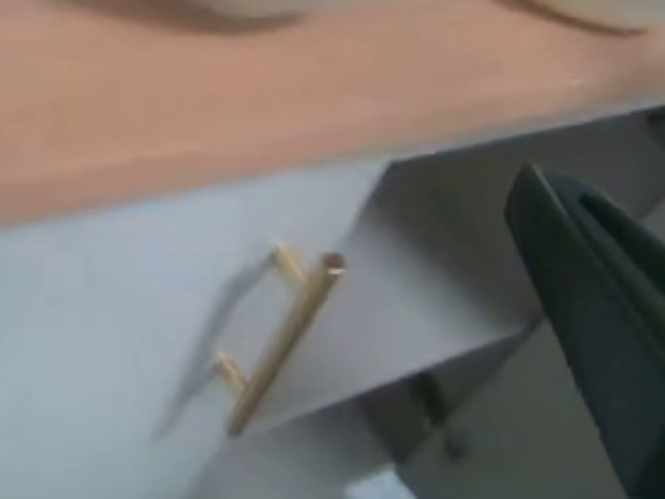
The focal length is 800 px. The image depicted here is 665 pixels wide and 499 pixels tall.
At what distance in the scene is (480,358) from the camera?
2.496 ft

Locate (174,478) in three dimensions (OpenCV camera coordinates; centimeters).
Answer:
(-10.4, 15.1, 51.5)

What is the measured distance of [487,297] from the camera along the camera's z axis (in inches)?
27.50

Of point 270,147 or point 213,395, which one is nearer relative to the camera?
point 270,147

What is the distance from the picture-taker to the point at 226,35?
245 millimetres

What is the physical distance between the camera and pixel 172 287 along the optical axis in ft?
0.926

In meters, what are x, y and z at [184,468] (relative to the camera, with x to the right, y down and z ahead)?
(-0.096, 0.142, 0.507)

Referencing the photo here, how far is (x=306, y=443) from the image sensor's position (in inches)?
32.81

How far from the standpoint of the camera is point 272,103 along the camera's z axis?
0.752 ft

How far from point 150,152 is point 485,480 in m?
0.679

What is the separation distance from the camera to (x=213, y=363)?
37.4cm

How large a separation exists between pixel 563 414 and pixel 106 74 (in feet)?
1.949

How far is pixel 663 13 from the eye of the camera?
0.346 metres

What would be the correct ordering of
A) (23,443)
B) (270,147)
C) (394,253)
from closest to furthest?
(270,147) → (23,443) → (394,253)

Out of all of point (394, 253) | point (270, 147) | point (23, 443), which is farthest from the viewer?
point (394, 253)

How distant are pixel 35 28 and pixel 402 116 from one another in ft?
0.374

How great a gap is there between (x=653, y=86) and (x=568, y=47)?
0.046 metres

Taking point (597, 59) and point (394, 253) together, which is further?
point (394, 253)

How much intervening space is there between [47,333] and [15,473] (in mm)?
134

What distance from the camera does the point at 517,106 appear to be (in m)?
0.292

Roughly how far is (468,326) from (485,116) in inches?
15.76

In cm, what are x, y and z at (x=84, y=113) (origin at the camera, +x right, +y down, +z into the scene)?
(-6.3, -3.5, 19.5)

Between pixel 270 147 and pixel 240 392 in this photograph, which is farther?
pixel 240 392
